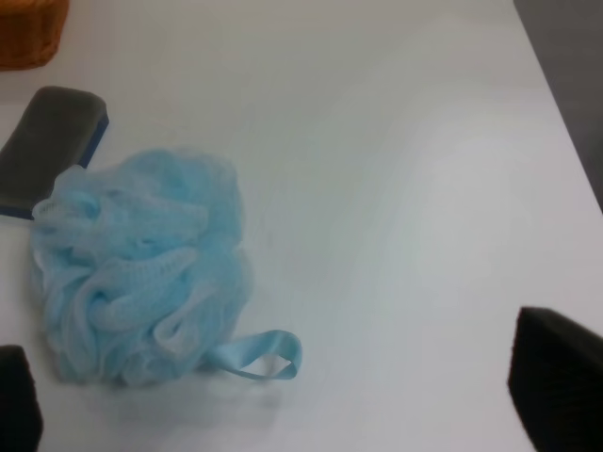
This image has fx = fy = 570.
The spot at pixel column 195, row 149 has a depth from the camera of 41.1 centimetres.
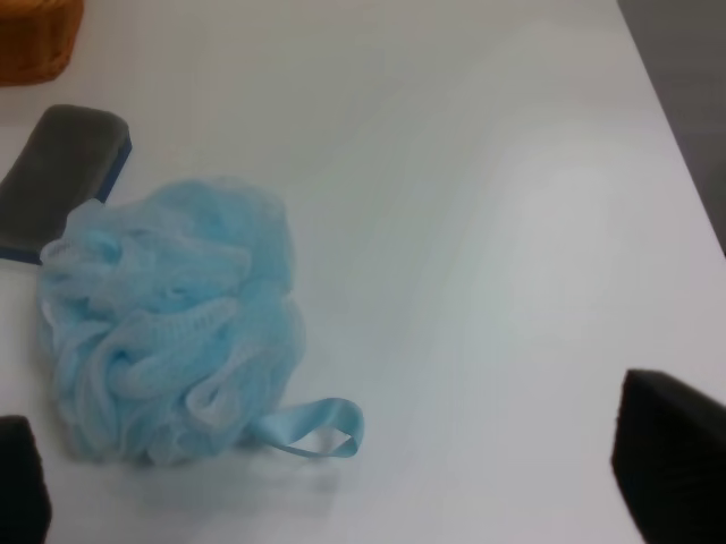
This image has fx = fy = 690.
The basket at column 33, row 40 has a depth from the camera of 48.0 centimetres.
